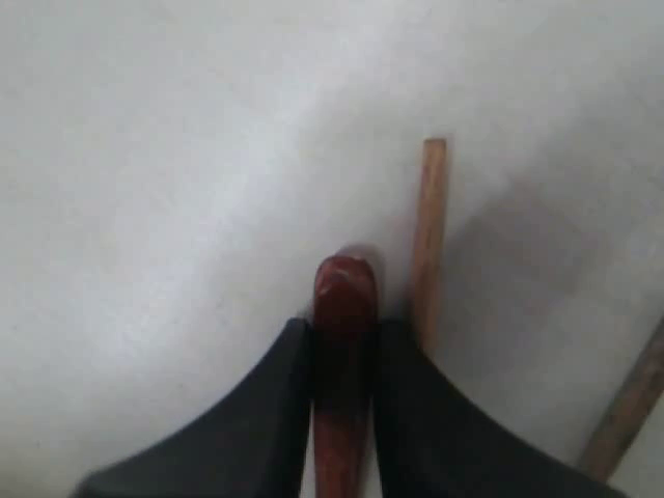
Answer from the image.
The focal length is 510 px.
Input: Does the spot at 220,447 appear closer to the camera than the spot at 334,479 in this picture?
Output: Yes
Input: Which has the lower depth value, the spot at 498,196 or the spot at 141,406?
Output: The spot at 498,196
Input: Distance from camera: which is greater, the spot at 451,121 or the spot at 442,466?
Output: The spot at 451,121
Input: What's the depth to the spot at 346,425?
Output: About 12.1 cm
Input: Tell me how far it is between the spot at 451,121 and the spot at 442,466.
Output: About 6.9 cm
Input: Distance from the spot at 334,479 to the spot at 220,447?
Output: About 7.1 cm
